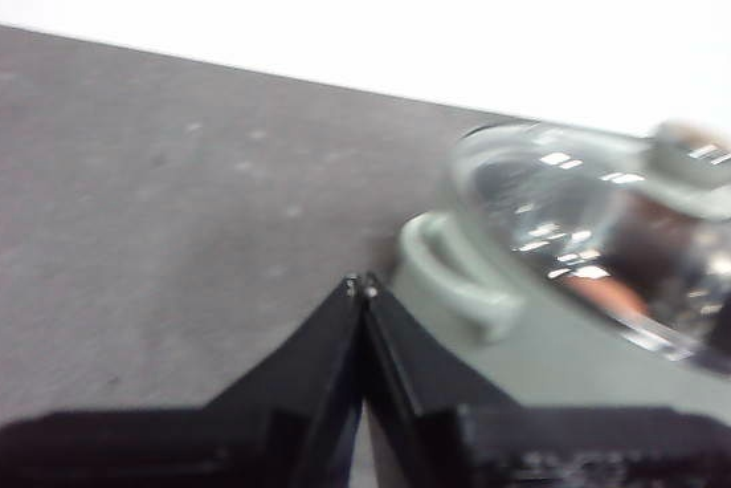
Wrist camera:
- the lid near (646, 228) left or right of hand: right
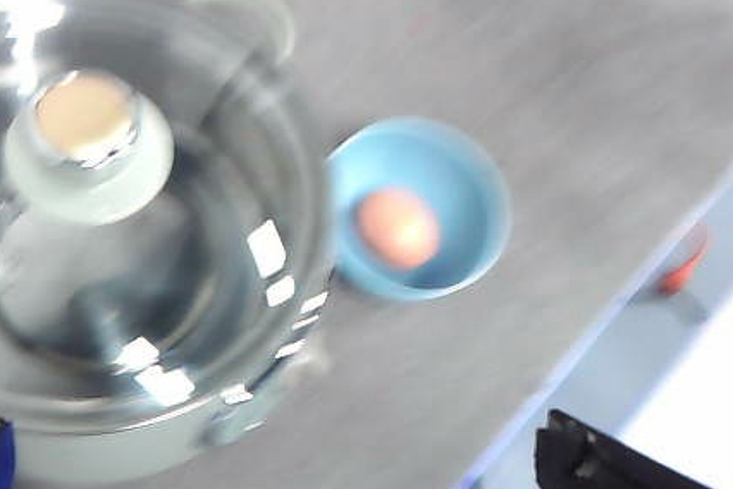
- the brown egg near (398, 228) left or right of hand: right
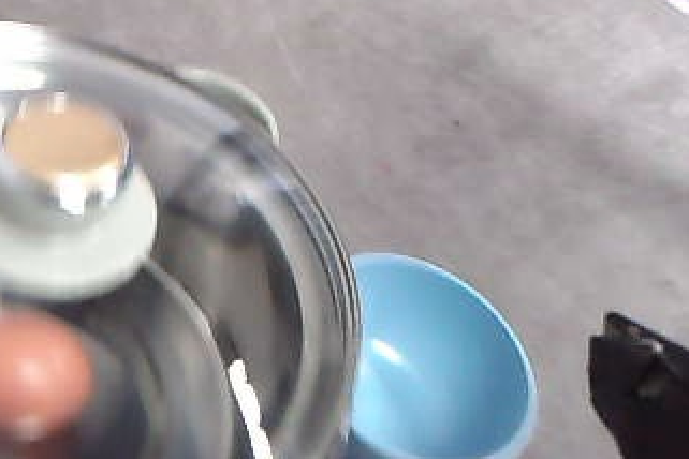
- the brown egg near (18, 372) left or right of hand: left
